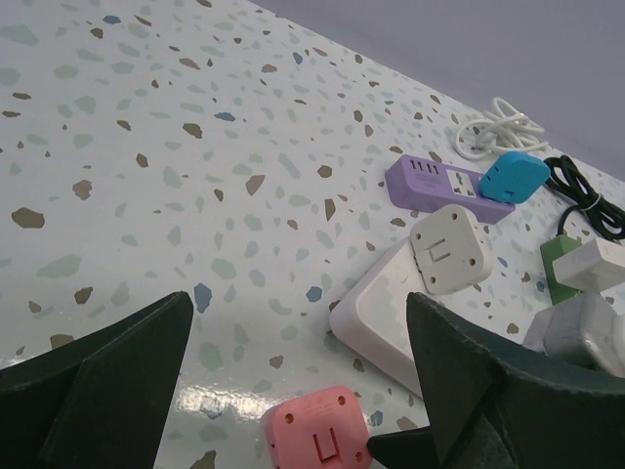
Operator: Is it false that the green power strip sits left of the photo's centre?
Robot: yes
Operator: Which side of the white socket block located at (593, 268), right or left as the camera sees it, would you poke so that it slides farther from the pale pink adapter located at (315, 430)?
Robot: left
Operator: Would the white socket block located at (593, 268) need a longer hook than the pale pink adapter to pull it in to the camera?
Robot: yes
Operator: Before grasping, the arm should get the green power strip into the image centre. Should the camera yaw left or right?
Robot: right
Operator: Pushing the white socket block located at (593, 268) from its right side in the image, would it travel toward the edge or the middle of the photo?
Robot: the middle
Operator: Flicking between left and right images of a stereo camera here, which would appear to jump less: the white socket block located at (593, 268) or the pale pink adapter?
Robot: the white socket block
